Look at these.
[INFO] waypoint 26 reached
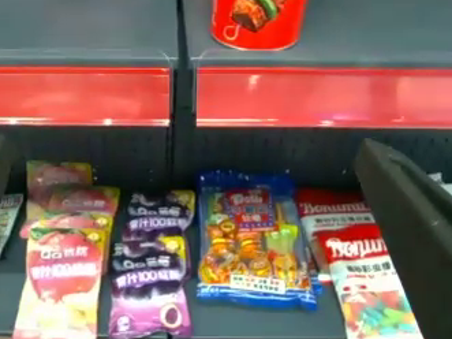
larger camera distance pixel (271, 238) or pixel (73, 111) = pixel (271, 238)
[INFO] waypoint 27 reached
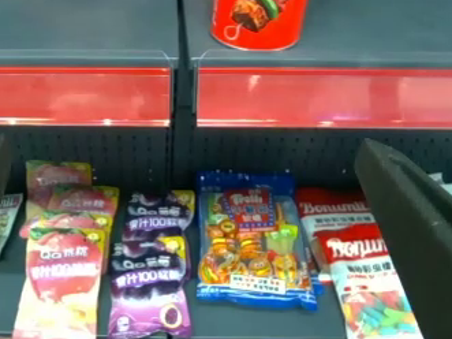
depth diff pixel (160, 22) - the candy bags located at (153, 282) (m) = -0.269
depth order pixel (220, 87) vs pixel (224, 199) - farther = pixel (224, 199)
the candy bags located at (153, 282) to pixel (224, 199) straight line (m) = 0.181
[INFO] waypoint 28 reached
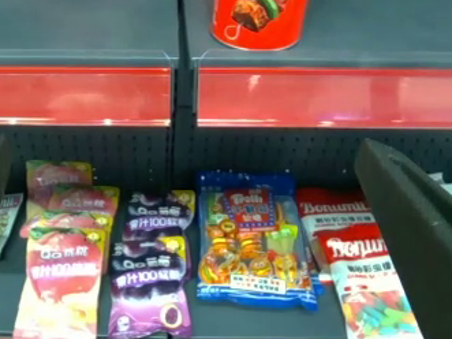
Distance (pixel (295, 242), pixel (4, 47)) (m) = 0.505
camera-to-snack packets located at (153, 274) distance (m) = 0.623
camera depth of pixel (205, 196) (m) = 0.714
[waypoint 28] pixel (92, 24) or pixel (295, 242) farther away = pixel (295, 242)
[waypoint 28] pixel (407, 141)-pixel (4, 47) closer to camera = pixel (4, 47)
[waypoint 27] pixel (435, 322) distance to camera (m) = 0.101
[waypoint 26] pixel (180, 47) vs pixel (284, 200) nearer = pixel (180, 47)
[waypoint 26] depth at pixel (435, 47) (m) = 0.329
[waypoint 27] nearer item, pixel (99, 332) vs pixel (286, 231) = pixel (99, 332)
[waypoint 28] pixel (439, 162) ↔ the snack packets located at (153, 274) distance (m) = 0.536
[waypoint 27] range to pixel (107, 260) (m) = 0.632
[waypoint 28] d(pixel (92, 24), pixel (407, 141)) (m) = 0.603
